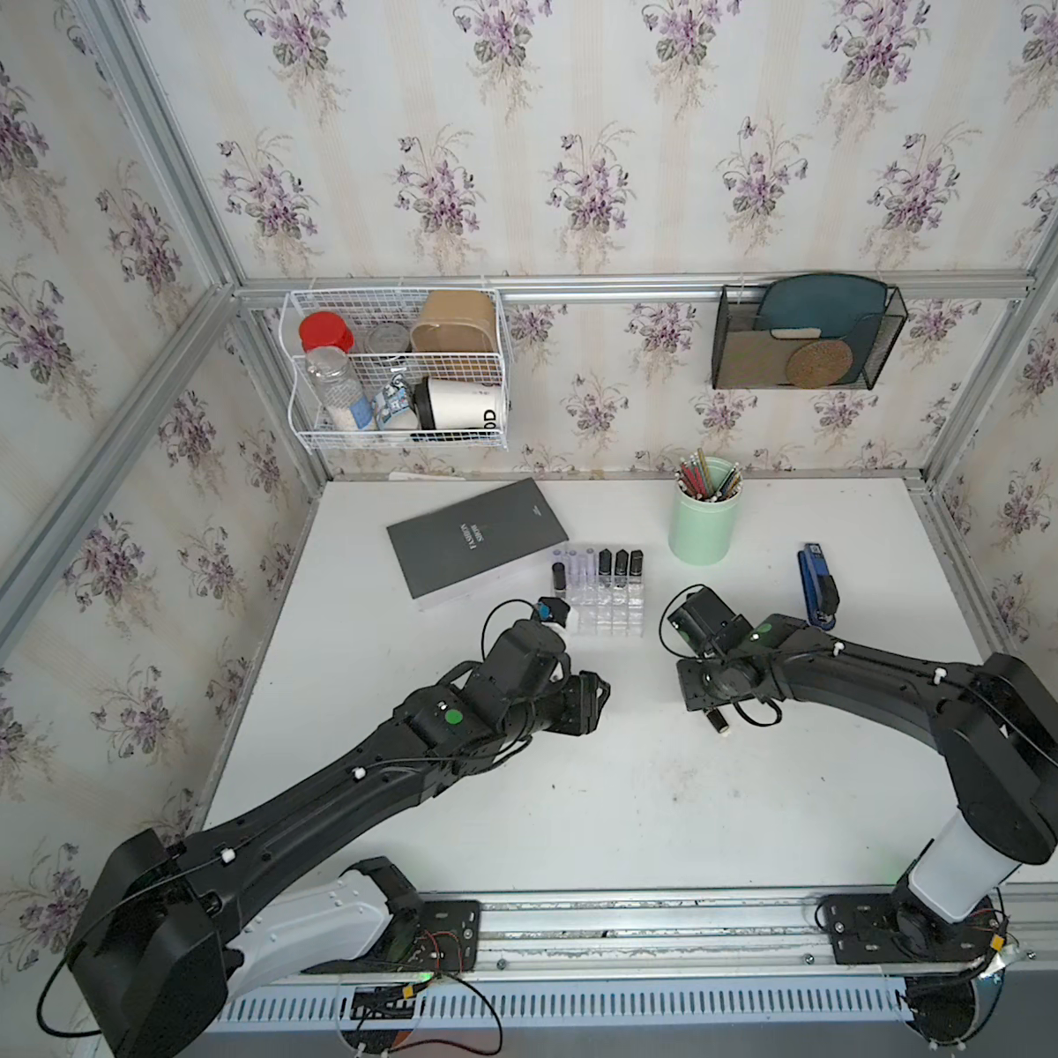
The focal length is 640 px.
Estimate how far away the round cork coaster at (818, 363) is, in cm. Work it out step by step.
Endpoints: (787, 372), (850, 354)
Real size: about 9.6 cm
Size in pixels = sqrt((850 - 787)^2 + (372 - 354)^2) = 66 px
Depth = focal length * real size / size in pixels = 640 * 9.6 / 66 = 93.1 cm
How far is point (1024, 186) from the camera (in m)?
0.89
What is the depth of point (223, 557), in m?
0.97
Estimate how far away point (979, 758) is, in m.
0.45
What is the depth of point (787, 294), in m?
0.92
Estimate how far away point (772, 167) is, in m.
0.87
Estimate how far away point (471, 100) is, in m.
0.81
